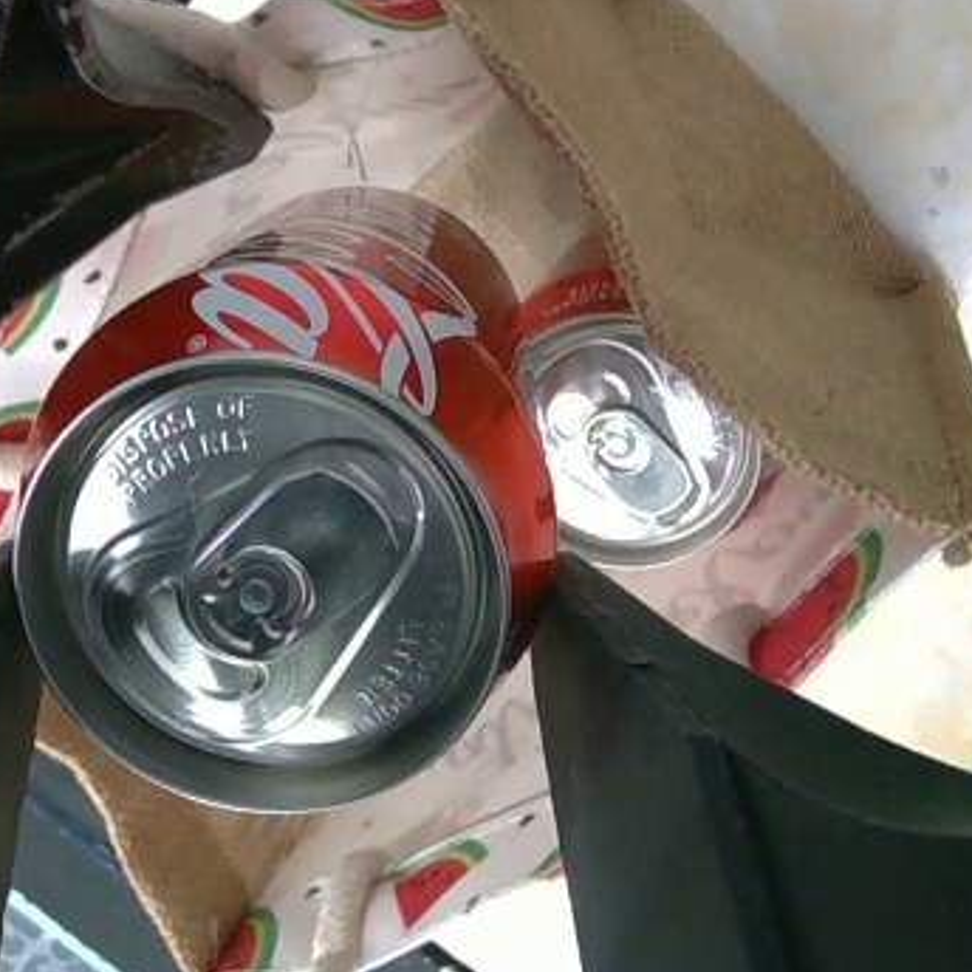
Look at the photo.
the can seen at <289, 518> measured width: 6 cm
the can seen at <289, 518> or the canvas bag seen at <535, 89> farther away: The canvas bag
